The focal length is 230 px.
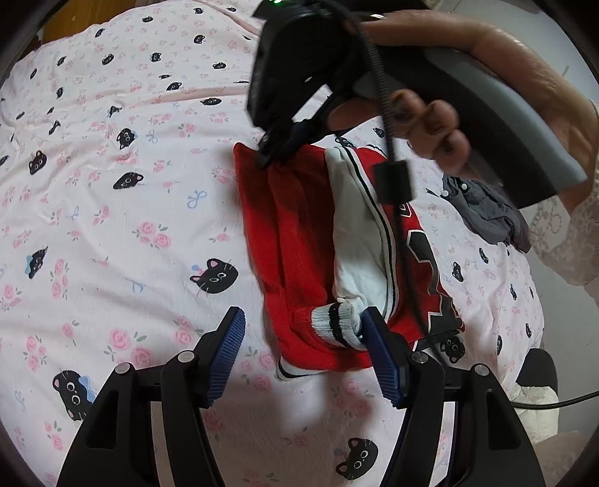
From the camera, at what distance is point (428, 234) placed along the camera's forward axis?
260 mm

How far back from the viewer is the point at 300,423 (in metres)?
0.104

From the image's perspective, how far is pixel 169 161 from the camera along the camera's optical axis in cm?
18.4

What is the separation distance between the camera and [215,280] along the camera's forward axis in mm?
139

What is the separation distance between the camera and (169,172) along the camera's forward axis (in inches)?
6.93

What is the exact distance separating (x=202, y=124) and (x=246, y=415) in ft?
0.936

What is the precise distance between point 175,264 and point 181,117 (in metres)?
0.212

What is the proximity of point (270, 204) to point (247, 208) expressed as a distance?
19 millimetres

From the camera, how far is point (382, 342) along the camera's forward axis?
0.086 meters

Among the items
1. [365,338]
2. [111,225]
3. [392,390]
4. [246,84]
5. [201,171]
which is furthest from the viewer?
[246,84]

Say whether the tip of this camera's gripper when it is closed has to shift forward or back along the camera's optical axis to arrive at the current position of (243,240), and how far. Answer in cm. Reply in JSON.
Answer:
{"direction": "forward", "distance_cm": 3.3}

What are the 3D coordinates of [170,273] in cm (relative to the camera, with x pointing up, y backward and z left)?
(-1.2, -12.9, 8.3)

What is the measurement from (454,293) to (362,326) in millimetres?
183

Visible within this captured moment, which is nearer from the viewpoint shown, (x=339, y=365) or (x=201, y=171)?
(x=339, y=365)

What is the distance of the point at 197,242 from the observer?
15.1 cm

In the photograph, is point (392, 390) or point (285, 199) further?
point (285, 199)

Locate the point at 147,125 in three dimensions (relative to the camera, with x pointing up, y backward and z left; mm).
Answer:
(156, -201, 187)

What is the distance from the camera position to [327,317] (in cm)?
11.4

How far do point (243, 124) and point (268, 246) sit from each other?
187 mm

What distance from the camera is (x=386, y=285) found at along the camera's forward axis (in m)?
0.145

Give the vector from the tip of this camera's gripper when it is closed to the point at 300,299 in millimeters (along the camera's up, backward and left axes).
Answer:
(7, -6, 0)

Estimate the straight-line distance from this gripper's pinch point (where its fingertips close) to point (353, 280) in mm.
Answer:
39

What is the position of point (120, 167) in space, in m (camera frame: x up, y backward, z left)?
(0.085, -0.162, 0.177)

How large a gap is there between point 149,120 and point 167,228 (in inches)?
7.29

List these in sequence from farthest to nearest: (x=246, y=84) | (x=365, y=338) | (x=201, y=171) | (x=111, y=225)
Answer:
(x=246, y=84) > (x=201, y=171) > (x=111, y=225) > (x=365, y=338)

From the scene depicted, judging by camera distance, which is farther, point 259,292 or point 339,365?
point 259,292

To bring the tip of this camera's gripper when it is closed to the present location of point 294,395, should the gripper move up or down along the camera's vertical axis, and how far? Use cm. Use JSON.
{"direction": "down", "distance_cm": 4.6}
